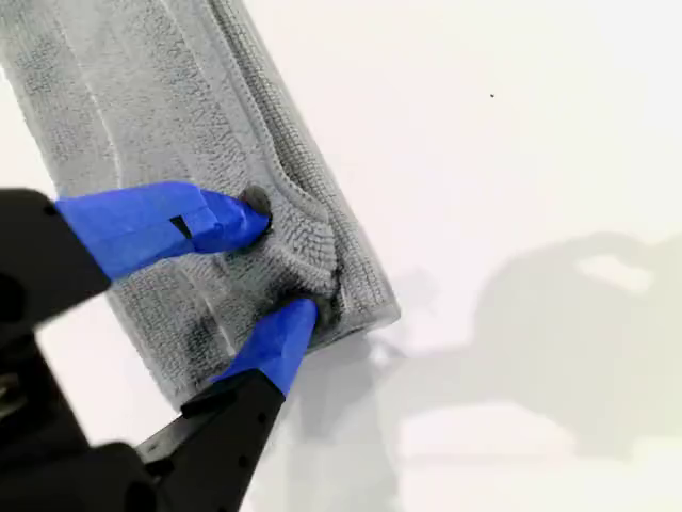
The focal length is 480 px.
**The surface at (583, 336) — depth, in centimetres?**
~13 cm

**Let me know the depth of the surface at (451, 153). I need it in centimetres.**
~13 cm

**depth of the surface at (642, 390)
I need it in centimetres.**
~12 cm

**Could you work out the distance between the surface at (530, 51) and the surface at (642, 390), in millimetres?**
~90 mm

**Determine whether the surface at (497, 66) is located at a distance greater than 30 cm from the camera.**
no

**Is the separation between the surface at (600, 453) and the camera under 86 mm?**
no

